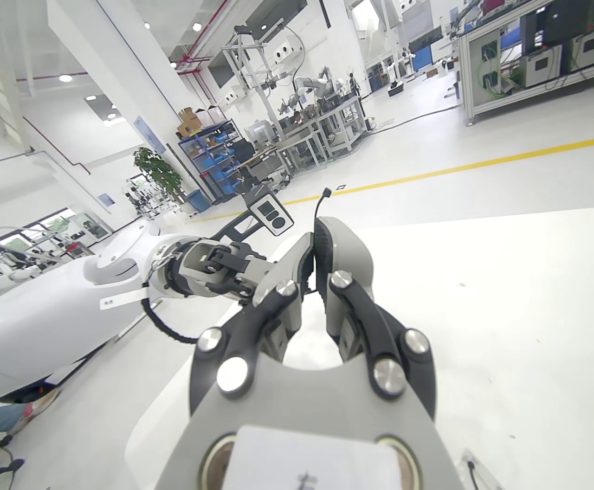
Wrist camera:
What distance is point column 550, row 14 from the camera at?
Point column 550, row 14 is at a depth of 1.922 m.

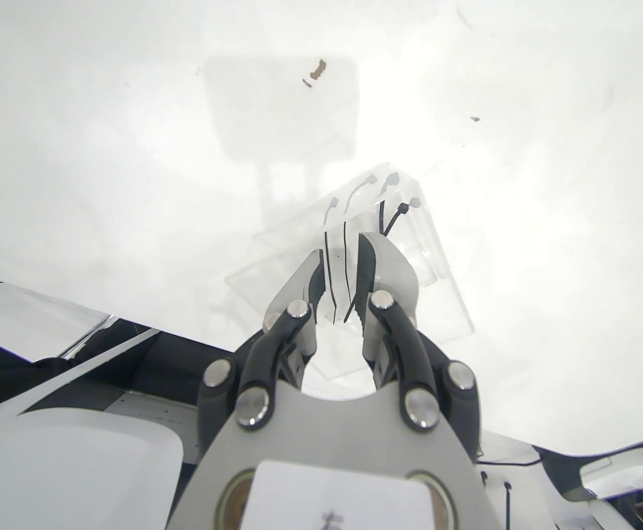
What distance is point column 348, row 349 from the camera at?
Point column 348, row 349 is at a depth of 0.180 m.

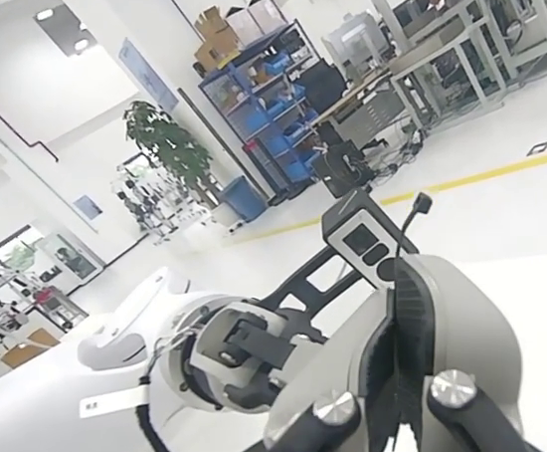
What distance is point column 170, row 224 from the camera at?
Point column 170, row 224 is at a depth of 6.568 m.

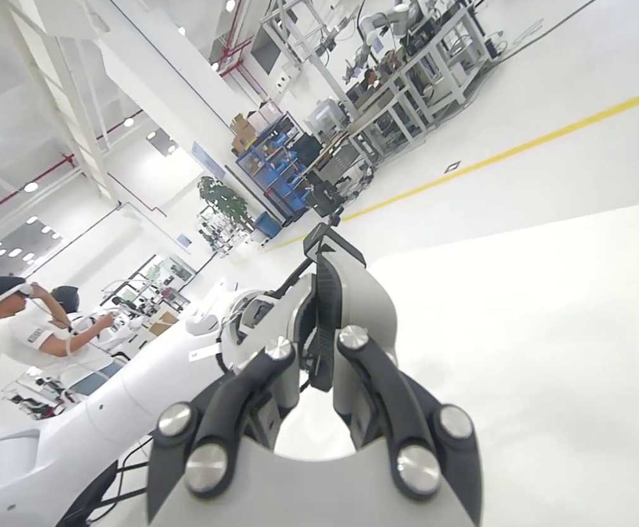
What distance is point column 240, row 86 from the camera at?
Point column 240, row 86 is at a depth of 6.517 m.

